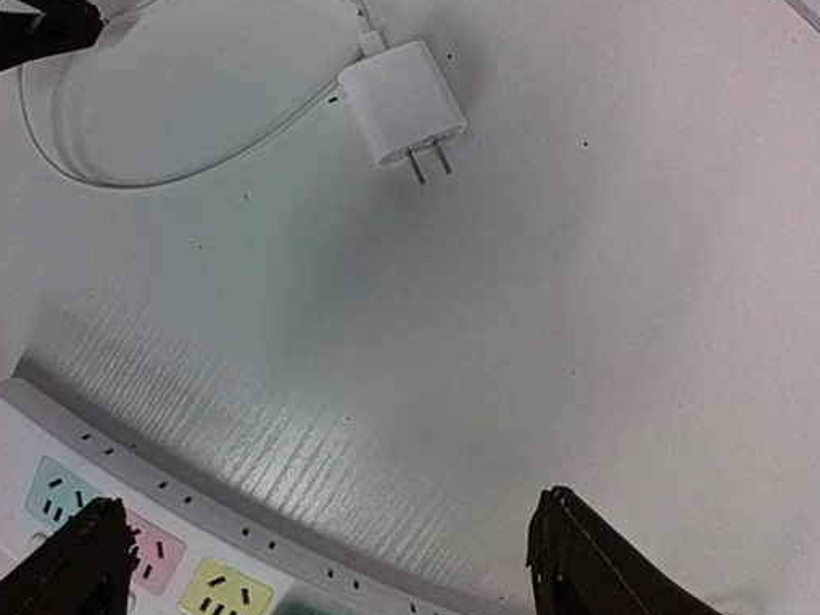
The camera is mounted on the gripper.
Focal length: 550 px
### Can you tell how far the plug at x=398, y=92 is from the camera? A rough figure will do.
The camera is 23 cm from the plug at x=398, y=92.

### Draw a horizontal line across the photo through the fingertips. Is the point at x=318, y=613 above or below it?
The point at x=318, y=613 appears below the fingertips in the photo.

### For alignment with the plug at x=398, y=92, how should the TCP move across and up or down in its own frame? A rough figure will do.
The in-plane displacement from the gripper axis to the plug at x=398, y=92 amounts to 3 cm to the right and 5 cm up.

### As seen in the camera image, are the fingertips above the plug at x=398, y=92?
No.

